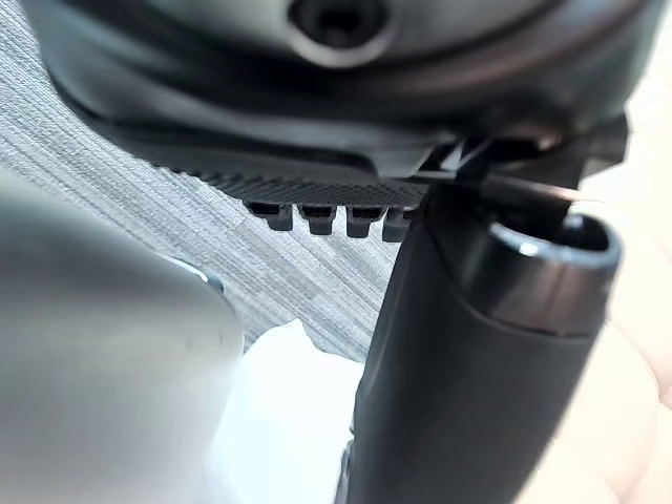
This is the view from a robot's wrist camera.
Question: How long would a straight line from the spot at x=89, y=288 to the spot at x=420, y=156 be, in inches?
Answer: 4.6 inches.

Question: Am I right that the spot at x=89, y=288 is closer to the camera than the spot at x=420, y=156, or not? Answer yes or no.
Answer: No.

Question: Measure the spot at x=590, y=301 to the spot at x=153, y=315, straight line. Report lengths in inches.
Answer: 6.1 inches.

